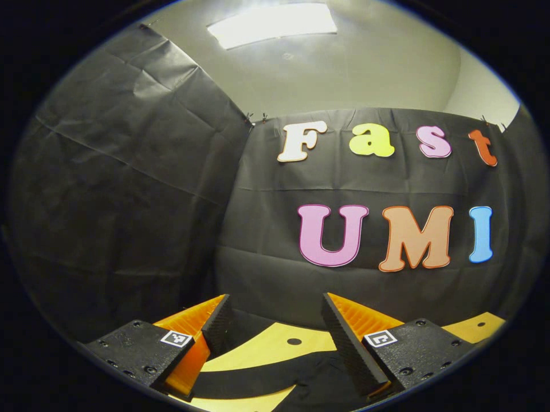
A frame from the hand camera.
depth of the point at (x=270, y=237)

790 mm

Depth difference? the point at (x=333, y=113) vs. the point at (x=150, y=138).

400 mm

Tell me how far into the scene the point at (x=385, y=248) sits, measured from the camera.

581 mm

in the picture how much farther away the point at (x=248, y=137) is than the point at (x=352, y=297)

554 mm

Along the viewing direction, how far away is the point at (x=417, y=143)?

573 mm

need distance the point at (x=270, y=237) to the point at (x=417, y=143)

831 mm

